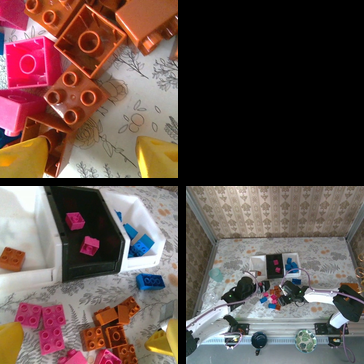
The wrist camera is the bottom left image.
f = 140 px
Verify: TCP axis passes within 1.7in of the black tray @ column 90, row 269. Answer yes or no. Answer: yes
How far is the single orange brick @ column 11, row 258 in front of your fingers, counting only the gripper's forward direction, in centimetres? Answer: Roughly 15cm.
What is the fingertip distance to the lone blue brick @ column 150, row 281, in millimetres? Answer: 267mm.
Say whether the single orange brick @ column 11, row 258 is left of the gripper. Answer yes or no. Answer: yes
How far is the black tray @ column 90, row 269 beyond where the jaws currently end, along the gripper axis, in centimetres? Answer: I'd say 17cm.
